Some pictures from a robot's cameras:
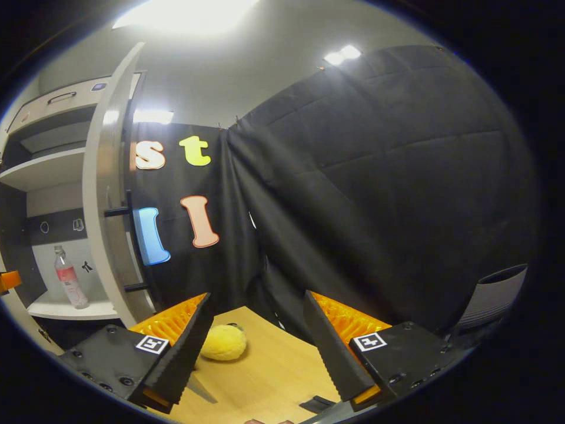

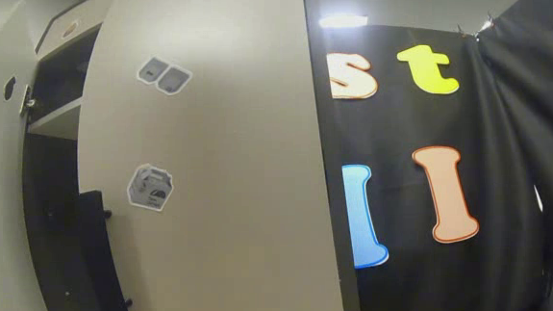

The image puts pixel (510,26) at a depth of 0.790 m.
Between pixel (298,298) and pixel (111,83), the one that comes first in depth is pixel (298,298).
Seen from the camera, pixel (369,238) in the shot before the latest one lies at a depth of 0.662 m.
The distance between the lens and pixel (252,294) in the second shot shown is 0.250 m.
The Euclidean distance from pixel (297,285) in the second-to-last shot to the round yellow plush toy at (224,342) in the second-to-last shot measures 0.565 m.
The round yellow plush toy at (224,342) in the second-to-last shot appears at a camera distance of 0.449 m.
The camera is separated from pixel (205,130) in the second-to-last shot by 1.194 m.
